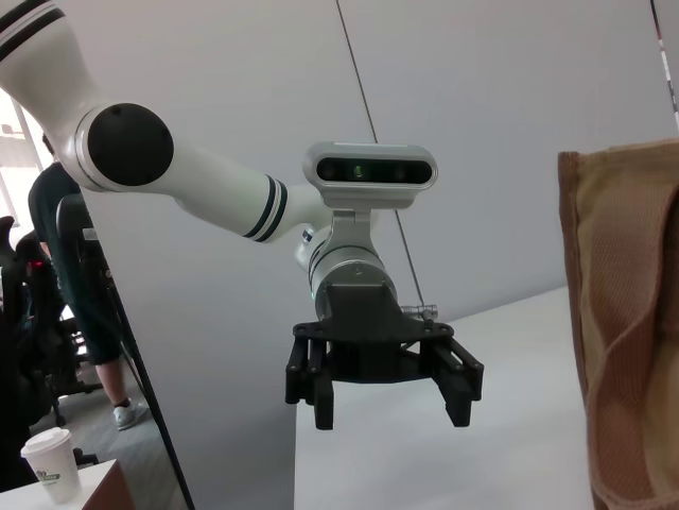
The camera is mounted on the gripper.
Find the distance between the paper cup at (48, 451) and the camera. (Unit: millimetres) About 1204 millimetres
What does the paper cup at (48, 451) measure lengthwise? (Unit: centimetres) About 14.4 centimetres
